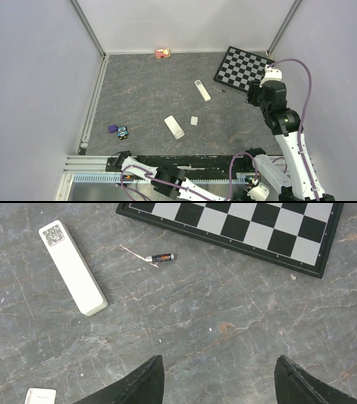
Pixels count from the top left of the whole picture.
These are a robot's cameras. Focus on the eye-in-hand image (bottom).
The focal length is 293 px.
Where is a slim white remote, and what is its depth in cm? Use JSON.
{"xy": [72, 267], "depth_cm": 41.2}
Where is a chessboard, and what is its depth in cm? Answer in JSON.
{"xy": [241, 205], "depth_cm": 43.0}
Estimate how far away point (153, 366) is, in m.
0.124
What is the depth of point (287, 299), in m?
0.425
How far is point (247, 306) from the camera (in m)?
0.424
